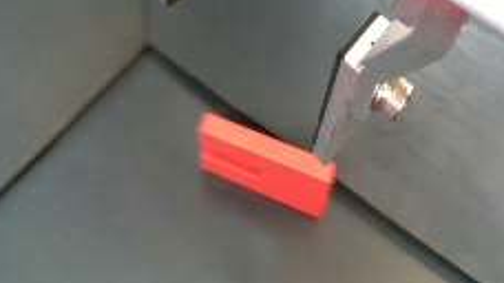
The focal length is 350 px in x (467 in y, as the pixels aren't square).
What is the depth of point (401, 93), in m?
0.109
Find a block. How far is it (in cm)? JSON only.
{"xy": [266, 166], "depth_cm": 25.8}
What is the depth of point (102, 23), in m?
0.329
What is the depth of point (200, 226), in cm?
26.8
